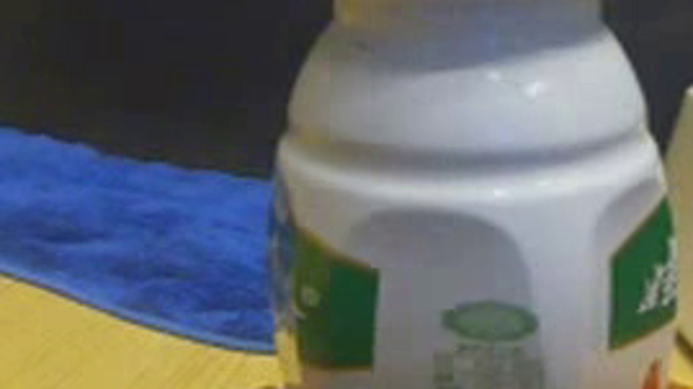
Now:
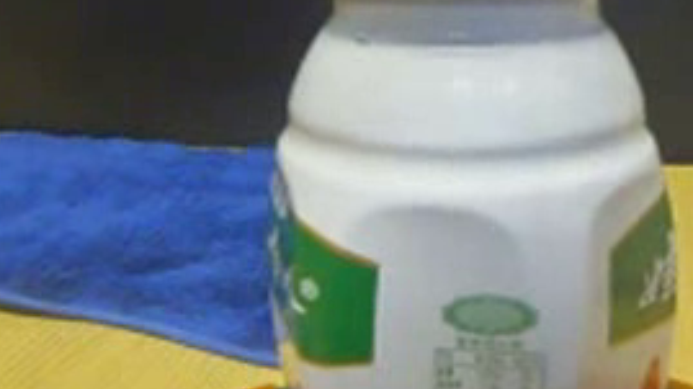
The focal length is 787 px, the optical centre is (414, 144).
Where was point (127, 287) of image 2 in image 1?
[41, 251]
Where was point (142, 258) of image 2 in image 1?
[59, 230]
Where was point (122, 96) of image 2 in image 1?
[54, 104]
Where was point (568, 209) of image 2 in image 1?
moved
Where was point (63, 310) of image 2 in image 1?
out of view
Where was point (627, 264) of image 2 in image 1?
on the gripper
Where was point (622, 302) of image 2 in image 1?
on the gripper
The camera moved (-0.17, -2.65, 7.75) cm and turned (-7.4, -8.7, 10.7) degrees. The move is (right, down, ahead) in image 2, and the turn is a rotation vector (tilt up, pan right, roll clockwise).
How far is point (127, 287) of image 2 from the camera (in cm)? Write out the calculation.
In image 1: (41, 251)
Lens distortion: too large to triangulate
Estimated depth ~ 27.8 cm
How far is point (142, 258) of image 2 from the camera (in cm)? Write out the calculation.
In image 1: (59, 230)
Lens distortion: too large to triangulate
Estimated depth ~ 28.9 cm
